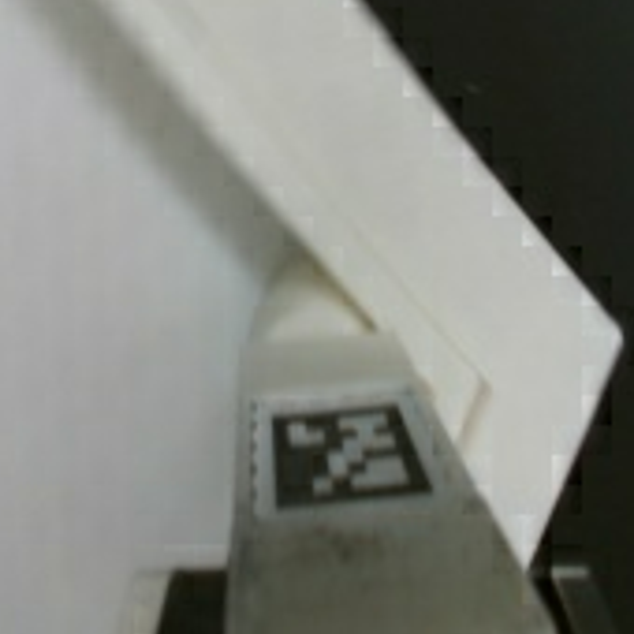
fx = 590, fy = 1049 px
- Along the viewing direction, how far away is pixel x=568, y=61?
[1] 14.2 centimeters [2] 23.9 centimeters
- 1
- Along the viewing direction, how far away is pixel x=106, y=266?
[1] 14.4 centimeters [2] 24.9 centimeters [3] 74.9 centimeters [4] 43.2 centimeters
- 1
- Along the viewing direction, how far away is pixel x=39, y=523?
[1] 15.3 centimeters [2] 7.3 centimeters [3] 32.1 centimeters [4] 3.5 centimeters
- 1
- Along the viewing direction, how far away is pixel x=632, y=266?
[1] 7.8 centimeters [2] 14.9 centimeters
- 2
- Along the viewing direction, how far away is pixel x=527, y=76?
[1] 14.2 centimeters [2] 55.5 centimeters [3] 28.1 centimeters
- 1
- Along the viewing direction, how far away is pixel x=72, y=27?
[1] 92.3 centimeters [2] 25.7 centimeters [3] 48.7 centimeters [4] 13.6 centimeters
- 4
